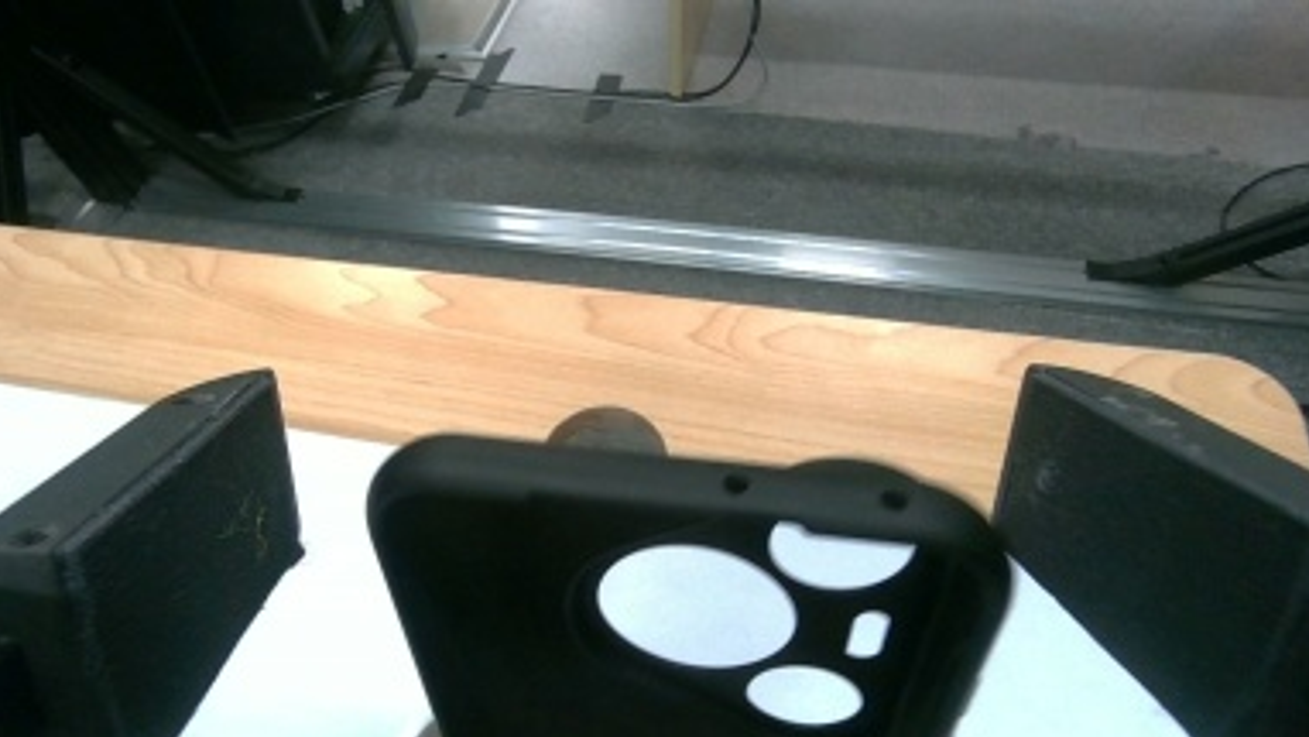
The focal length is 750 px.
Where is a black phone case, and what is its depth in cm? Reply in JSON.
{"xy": [601, 731], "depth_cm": 11.4}
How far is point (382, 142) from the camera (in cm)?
147.4
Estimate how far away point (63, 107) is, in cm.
122.9
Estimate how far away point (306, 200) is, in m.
1.350
